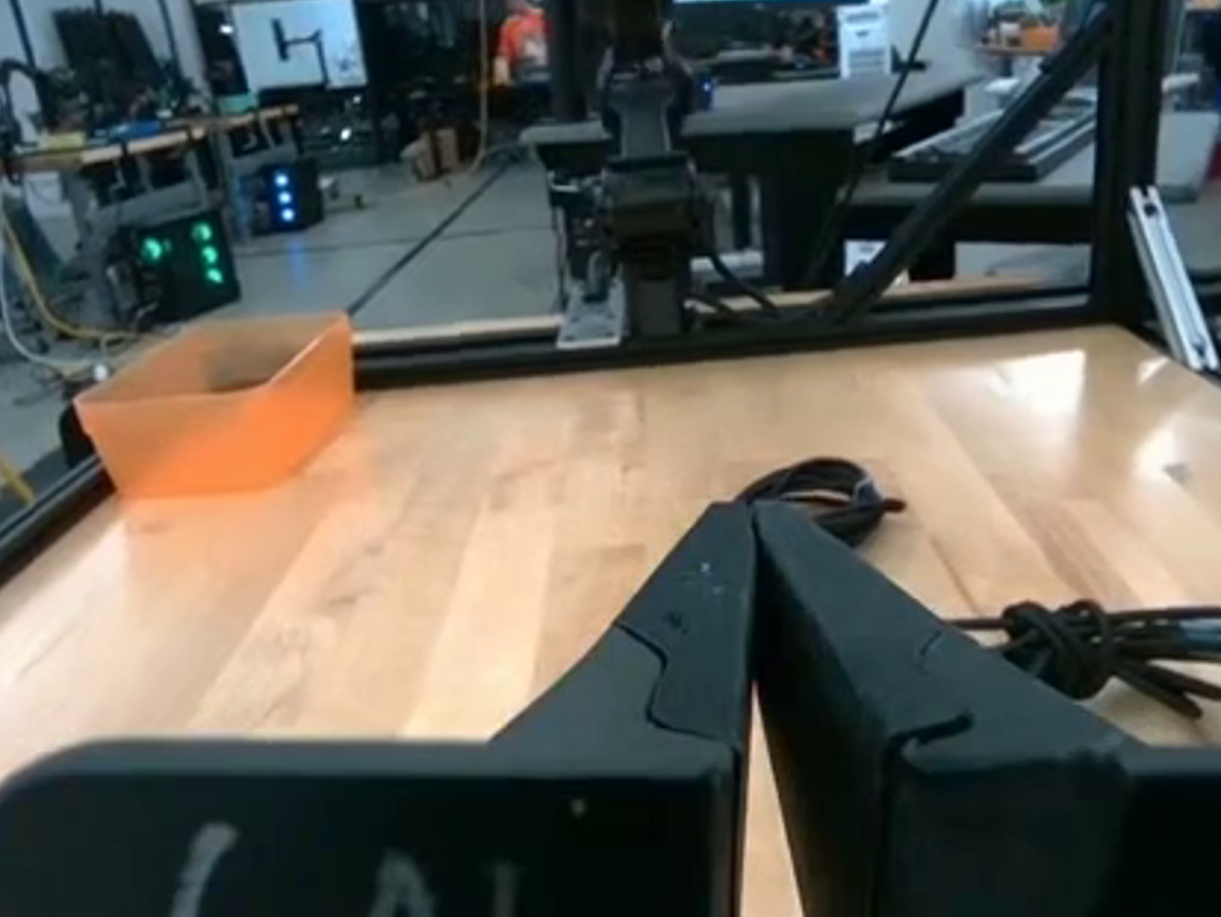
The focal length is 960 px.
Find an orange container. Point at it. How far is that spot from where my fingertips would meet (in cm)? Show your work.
Where the fingertips would meet: pixel (745, 561), depth ≈ 11.0 cm
Orange container: pixel (225, 405), depth ≈ 57.2 cm
Forward = object depth - fingertip depth = 57.2 - 11.0 = 46.2 cm
Right of the fingertips ≈ -26.9 cm
Down from the fingertips ≈ -1.3 cm
Total distance = sqrt(forward^2 + right^2 + down^2) = sqrt(46.2^2 + (-26.9)^2 + (-1.3)^2) = 53.5 cm
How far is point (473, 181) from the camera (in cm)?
620.1
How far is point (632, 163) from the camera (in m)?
0.72
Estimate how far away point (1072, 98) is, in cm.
97.5
